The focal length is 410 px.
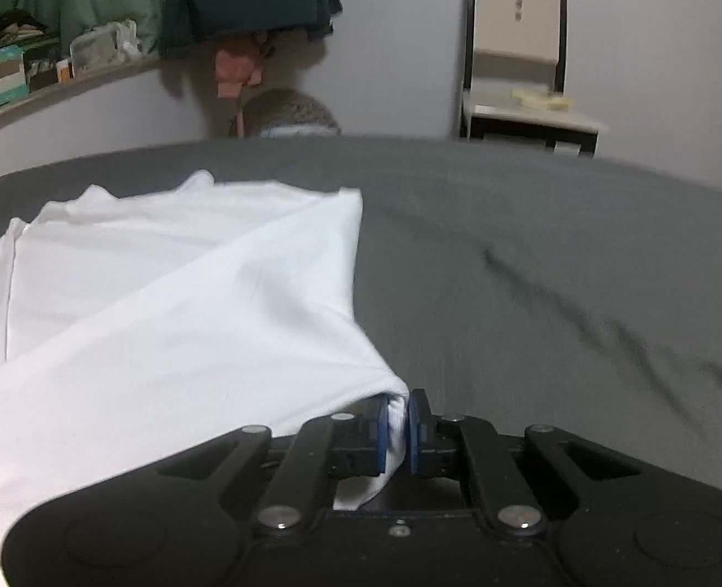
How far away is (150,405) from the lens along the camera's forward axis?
133mm

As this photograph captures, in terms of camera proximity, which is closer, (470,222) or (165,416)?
(165,416)

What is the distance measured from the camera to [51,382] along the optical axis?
155 millimetres

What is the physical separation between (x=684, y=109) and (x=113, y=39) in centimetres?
202.5

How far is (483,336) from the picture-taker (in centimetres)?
17.6

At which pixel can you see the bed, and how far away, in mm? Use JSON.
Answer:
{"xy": [557, 280], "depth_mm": 207}

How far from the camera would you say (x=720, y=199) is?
326 mm

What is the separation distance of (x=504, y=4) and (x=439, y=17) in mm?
237

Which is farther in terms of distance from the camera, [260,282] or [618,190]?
[618,190]

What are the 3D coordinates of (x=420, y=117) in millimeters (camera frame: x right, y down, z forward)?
(208, -653, 1425)

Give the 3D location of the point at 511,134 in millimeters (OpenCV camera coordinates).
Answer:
(387, -421, 974)

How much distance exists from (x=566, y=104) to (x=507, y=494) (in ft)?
4.355

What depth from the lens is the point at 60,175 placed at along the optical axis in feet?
1.529

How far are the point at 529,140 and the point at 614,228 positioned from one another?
841 millimetres

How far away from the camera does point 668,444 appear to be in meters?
0.119

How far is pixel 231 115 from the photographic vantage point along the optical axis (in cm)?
145.9

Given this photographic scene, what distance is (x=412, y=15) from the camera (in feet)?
3.974

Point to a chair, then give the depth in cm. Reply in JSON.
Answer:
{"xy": [518, 60], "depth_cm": 117.0}

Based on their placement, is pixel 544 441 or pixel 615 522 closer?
pixel 615 522
